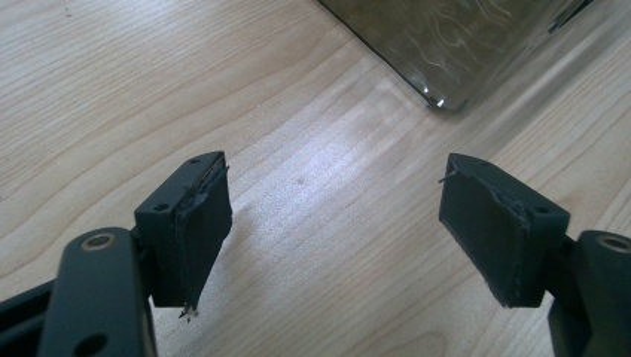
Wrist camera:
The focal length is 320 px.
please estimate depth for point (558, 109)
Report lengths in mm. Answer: Measured from the camera, point (558, 109) is 148 millimeters away.
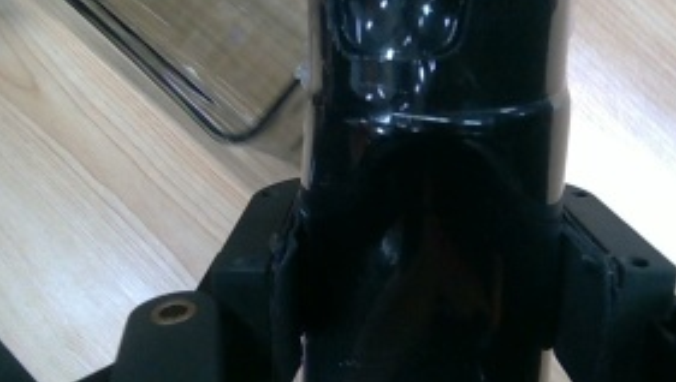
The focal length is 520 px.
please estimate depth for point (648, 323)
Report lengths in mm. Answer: Measured from the camera, point (648, 323) is 68 millimeters away.
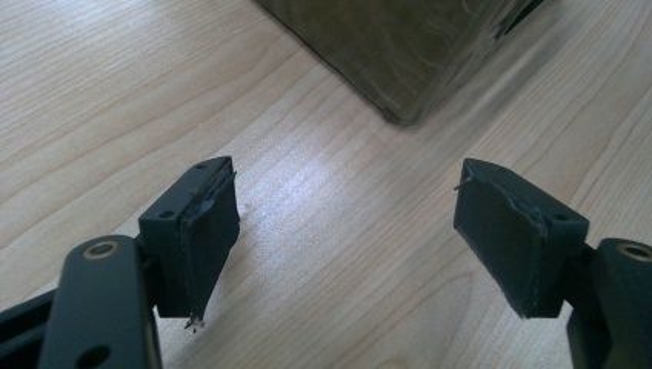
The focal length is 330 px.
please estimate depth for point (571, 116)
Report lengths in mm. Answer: Measured from the camera, point (571, 116) is 155 millimeters away.
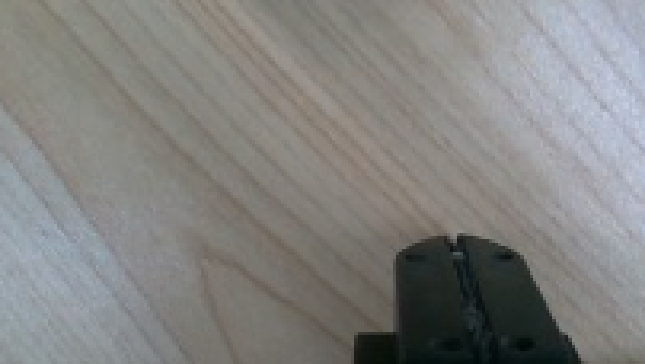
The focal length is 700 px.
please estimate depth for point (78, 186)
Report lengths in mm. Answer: Measured from the camera, point (78, 186) is 126 millimeters away.
